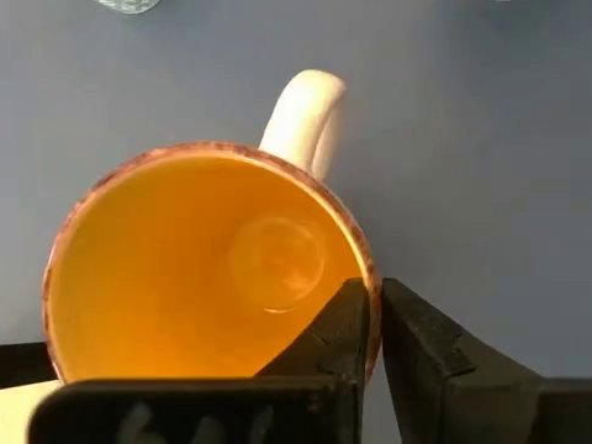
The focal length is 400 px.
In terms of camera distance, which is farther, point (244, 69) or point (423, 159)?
point (244, 69)

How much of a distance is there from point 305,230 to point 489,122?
10.4 cm

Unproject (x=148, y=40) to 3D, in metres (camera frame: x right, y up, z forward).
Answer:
(-0.092, 0.115, 0.263)

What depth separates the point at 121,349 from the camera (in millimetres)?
114

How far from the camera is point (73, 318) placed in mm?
108

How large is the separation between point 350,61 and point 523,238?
122mm

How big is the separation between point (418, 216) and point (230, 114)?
121 millimetres

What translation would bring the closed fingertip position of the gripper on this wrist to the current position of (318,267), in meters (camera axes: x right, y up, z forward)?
(-0.013, 0.004, 0.032)

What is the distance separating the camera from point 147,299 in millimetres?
124

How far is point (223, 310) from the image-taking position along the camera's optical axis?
139 mm

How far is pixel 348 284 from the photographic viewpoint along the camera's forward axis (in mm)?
99

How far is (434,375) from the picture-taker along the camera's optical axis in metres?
0.060

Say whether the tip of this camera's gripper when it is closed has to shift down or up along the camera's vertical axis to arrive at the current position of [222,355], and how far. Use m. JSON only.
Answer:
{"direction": "down", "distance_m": 0.021}

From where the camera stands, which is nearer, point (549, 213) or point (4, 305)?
point (549, 213)

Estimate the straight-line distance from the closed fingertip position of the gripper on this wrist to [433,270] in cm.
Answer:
8.1

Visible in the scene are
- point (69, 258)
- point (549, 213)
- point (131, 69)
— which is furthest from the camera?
point (131, 69)

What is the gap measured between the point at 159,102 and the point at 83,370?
0.606ft

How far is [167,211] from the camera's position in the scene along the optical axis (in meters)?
0.119

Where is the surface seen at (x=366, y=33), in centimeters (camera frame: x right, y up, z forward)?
(3.7, 9.8, 20.5)

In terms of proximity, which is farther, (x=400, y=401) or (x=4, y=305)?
(x=4, y=305)

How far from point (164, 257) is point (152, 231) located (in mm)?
10

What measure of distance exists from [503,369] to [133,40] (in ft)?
0.937

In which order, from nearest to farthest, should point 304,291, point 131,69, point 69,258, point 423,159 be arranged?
point 69,258 < point 304,291 < point 423,159 < point 131,69

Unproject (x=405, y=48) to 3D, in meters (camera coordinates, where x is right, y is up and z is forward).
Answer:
(0.055, 0.087, 0.196)

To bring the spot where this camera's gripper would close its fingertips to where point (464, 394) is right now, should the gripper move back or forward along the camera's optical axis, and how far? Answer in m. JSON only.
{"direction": "back", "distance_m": 0.058}

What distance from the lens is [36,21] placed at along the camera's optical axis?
0.306 metres

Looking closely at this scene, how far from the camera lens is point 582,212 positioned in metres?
0.156
